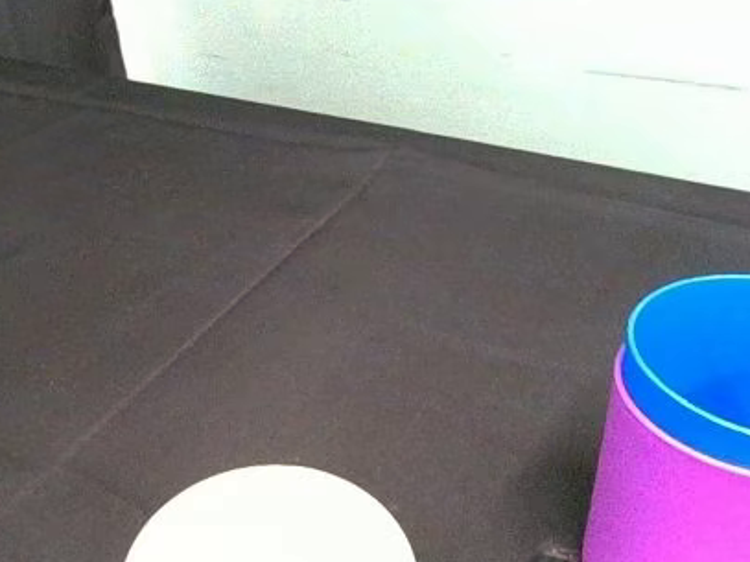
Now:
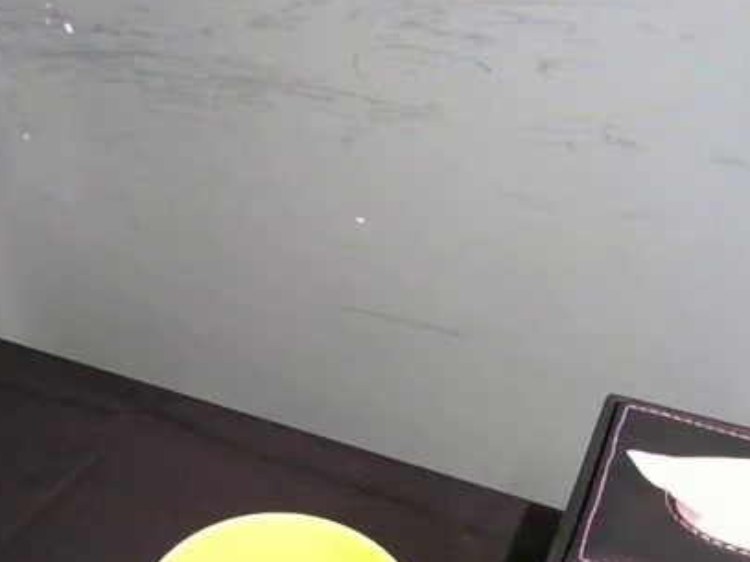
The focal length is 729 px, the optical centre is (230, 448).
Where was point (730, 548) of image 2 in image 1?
out of view
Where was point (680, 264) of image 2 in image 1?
out of view
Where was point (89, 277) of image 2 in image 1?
[288, 66]
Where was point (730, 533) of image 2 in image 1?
out of view
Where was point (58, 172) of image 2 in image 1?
out of view
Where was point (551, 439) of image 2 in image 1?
out of view
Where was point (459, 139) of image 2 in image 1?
out of view
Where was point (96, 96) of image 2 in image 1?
out of view
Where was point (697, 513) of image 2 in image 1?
out of view
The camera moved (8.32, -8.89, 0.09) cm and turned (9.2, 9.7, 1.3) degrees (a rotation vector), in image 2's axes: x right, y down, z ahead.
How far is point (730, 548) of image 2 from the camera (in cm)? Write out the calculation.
Match in image 1: out of view, so can't triangulate
Depth by eye ~ 25.3 cm
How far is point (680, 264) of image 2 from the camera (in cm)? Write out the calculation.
Match in image 1: out of view, so can't triangulate
Depth by eye ~ 53.8 cm
